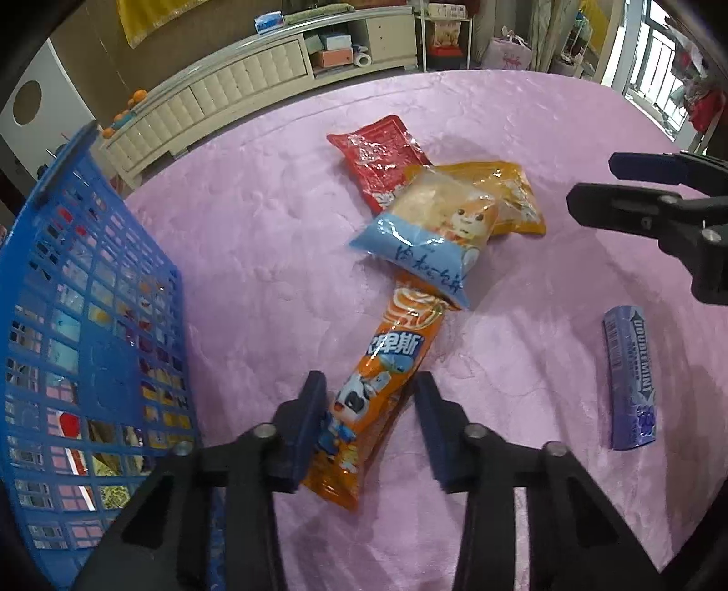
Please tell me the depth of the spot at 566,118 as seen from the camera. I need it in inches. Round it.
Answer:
Roughly 8 in.
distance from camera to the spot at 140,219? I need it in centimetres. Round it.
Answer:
Estimated at 20 cm.
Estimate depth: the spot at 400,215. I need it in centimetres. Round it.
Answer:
Approximately 12 cm.
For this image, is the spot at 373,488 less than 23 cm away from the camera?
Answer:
Yep.
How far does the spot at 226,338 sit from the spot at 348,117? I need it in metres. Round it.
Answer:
They're about 0.21 m apart.
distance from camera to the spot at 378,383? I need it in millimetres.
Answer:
I'd say 98 mm.
